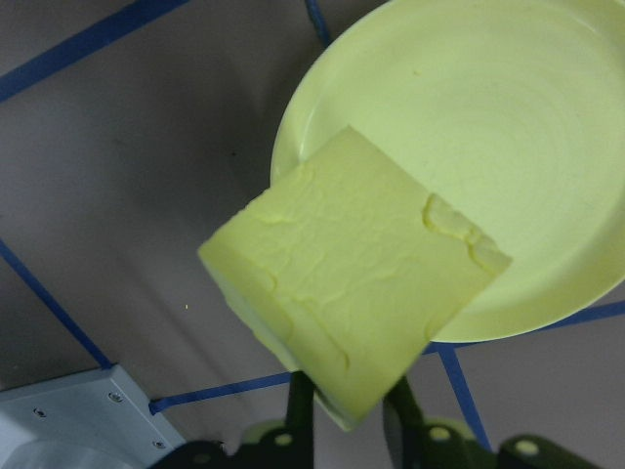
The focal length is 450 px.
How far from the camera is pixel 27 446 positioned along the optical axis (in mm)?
390

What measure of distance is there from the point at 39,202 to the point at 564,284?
0.990ft

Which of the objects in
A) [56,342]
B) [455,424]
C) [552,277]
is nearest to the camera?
[455,424]

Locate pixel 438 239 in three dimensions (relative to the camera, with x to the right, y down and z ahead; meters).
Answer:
(0.040, 0.002, 0.147)

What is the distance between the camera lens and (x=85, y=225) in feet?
0.897

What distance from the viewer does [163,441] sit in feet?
1.214

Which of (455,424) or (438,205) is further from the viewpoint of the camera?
(438,205)

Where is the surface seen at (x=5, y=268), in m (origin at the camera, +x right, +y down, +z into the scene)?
(-0.207, 0.023, 0.299)

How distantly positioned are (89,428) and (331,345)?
1.076ft

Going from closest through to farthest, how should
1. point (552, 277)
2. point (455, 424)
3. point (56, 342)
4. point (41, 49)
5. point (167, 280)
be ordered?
point (455, 424), point (41, 49), point (552, 277), point (167, 280), point (56, 342)

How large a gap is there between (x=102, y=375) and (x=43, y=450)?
0.115 metres

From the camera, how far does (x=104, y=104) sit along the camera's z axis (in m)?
0.234

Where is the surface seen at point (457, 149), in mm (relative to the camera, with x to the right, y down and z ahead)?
(68, -41, 219)

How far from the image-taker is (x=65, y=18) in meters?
0.213

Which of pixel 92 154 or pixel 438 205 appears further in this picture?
pixel 92 154

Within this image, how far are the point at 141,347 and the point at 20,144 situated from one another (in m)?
0.157

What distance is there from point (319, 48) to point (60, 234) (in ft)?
0.641

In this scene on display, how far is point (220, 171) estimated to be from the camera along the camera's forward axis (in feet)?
0.801

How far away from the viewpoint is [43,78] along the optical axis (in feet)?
0.747

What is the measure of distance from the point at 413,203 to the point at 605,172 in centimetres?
12.6

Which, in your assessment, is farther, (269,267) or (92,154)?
(92,154)

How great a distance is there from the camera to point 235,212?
0.842 feet

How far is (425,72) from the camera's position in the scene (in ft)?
0.665
